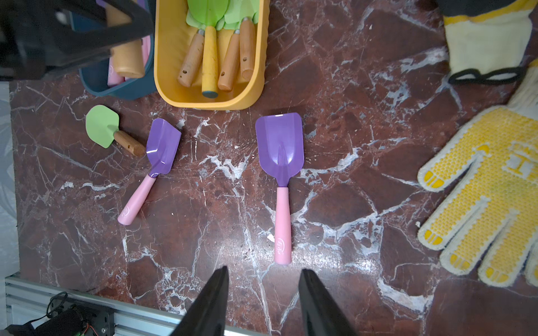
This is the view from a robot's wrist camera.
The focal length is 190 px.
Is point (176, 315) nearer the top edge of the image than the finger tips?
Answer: no
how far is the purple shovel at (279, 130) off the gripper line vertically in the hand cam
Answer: 1.1 centimetres up
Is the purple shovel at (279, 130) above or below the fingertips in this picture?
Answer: above
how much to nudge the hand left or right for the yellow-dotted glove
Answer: 25.9 centimetres right
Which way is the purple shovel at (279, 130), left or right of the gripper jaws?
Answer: right
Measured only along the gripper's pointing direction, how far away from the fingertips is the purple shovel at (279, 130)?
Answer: 21.1 centimetres
